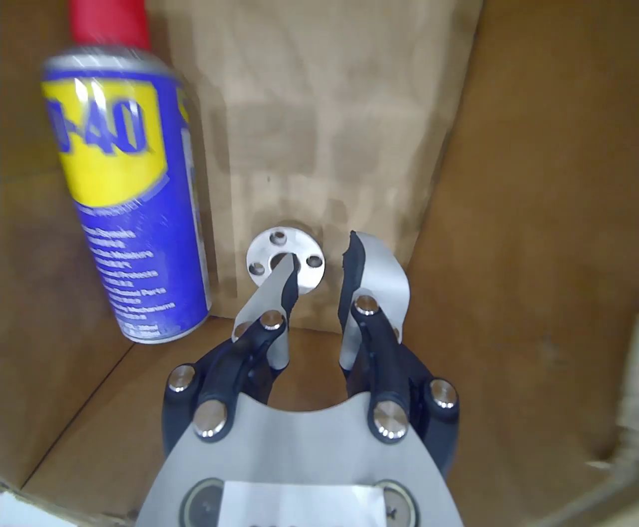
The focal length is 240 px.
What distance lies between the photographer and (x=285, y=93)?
0.141 metres

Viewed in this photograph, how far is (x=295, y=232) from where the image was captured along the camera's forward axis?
170mm

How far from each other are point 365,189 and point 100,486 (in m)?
0.232

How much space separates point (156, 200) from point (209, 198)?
0.178 ft

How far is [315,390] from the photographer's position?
176 mm

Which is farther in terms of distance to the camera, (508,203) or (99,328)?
(99,328)

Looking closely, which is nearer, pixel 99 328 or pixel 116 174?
pixel 116 174

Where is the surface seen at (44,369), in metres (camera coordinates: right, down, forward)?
(-0.145, 0.064, 0.122)

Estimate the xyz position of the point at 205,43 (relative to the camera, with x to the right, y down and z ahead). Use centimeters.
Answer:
(-5.8, -12.2, 13.1)

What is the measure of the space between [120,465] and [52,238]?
131 mm

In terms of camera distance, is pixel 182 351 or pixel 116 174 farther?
pixel 182 351

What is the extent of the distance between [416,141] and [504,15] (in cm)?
7.2

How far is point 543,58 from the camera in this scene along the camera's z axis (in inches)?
3.30

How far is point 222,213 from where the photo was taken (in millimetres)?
180

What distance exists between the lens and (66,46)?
0.104 meters

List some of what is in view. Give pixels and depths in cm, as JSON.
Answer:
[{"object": "small round metal flange", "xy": [264, 251], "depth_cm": 17.5}, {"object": "spray can", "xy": [135, 209], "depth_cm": 12.0}]

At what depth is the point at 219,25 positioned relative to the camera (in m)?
0.126

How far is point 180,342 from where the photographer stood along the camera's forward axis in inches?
8.02
